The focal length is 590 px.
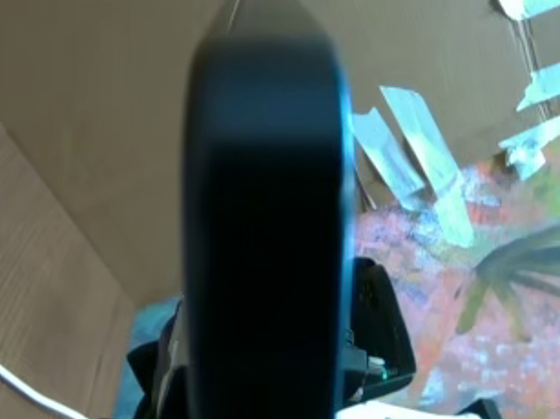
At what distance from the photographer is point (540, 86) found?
0.932 metres

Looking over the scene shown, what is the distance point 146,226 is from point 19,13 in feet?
1.195

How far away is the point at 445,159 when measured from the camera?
0.972 m

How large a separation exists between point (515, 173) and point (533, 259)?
0.608 feet

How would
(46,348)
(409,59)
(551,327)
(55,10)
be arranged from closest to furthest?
(46,348)
(55,10)
(409,59)
(551,327)

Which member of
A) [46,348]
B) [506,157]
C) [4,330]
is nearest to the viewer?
[4,330]

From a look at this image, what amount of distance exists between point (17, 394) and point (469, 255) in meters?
0.772

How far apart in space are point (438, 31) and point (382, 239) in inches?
13.83

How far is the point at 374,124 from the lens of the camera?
935 millimetres

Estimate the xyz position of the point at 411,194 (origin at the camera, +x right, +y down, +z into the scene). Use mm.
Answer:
(218, -25, 994)

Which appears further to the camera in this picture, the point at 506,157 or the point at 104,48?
the point at 506,157

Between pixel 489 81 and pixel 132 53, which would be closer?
pixel 132 53

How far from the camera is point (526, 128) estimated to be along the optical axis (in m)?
0.961

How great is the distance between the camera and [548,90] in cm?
93.6

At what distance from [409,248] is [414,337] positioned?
207 mm

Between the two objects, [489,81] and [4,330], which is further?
[489,81]

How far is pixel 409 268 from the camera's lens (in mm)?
1069

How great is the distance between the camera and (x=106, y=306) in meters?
0.934

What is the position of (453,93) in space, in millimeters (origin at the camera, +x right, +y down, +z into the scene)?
(265, -176, 924)

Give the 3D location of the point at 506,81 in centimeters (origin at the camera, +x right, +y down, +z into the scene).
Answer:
(34.5, -19.5, 92.3)

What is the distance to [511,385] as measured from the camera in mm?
1224

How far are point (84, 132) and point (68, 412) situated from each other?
419 millimetres

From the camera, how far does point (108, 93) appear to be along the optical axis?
878 mm
